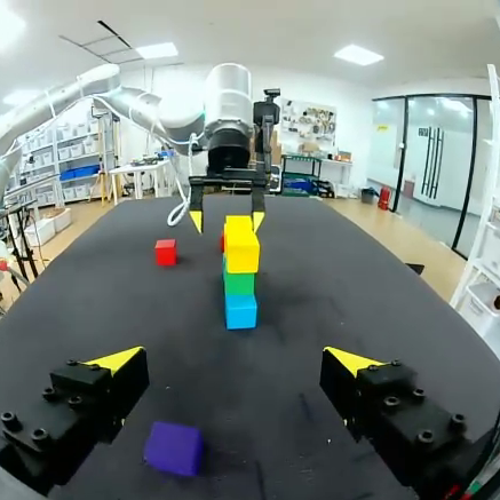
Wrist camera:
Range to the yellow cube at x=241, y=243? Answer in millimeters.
222

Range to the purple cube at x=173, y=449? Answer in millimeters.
108

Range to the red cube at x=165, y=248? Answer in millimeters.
352

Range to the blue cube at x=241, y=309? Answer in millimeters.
237

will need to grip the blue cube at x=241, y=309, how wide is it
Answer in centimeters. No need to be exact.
3

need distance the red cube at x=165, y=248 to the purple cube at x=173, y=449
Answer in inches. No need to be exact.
11

